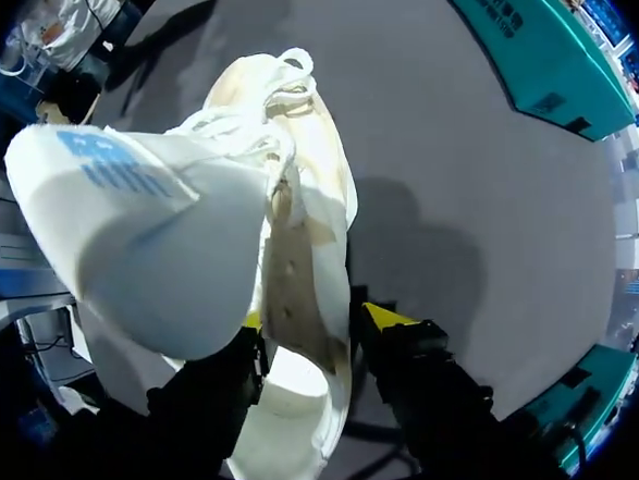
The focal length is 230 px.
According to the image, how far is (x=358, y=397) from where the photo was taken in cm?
17.0

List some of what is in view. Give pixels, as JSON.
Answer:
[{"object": "tongue", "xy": [130, 222]}]

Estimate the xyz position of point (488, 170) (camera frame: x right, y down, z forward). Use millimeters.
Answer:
(161, -63, 169)

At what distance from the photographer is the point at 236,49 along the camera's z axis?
0.603 feet

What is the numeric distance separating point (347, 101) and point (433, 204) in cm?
11.6

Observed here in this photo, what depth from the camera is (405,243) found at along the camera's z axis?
0.17 m

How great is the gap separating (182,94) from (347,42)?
19.1 cm

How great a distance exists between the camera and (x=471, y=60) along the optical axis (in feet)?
0.56

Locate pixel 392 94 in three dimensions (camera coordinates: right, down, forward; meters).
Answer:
(0.068, -0.134, 0.175)

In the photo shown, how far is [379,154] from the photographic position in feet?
0.57

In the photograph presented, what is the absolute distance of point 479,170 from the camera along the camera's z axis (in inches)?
6.67

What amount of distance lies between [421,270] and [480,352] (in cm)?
11.5

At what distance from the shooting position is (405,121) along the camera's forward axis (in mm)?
174

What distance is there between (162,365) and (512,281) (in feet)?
1.21

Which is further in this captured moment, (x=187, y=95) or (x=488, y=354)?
(x=187, y=95)

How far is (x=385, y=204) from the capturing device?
6.83 inches
